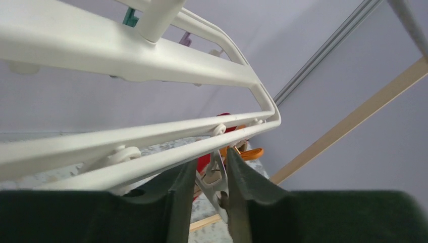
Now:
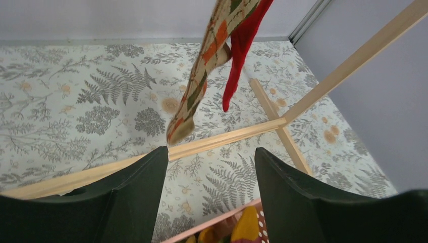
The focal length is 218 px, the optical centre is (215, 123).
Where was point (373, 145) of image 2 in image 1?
hidden
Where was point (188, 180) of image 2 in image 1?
out of view
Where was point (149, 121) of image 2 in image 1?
hidden
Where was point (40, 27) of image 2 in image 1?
[41, 124]
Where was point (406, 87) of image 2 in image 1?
[326, 184]
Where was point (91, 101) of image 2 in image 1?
hidden
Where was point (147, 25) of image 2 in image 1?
[130, 123]
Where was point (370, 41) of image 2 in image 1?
[288, 165]
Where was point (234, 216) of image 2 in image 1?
out of view
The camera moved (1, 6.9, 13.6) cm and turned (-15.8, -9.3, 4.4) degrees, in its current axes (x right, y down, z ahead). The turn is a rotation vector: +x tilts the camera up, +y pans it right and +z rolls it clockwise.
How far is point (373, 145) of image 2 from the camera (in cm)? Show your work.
In image 1: hidden, so can't triangulate
Depth by eye ≈ 65.0 cm
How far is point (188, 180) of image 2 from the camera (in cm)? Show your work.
In image 1: out of view, so can't triangulate
Depth by eye ≈ 38.8 cm
